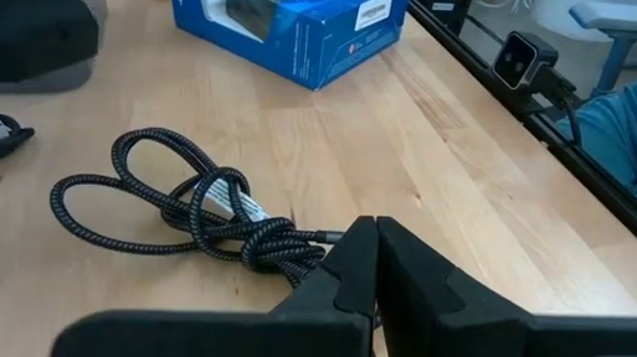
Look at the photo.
### I want the depth gap: how far behind the blue printed packet seen at 289,3 is the point at 190,1?
[A] 5.8 cm [B] 10.2 cm [C] 18.2 cm [D] 3.2 cm
A

### dist the point at 532,205 to the blue printed packet seen at 289,3?
[A] 2.5 cm [B] 5.4 cm [C] 11.7 cm [D] 25.3 cm
D

### How far off is the point at 26,329 from whoever took this picture?
[A] 18.6 cm [B] 9.6 cm [C] 36.1 cm
A

### Guess how far the point at 609,139 is from the lens.
[A] 41.0 cm [B] 71.1 cm
B

### When you look at this photo, can you tell me which of the two, the point at 532,205 or the point at 210,234, is positioned farther away from the camera that took it?
[A] the point at 210,234 [B] the point at 532,205
B

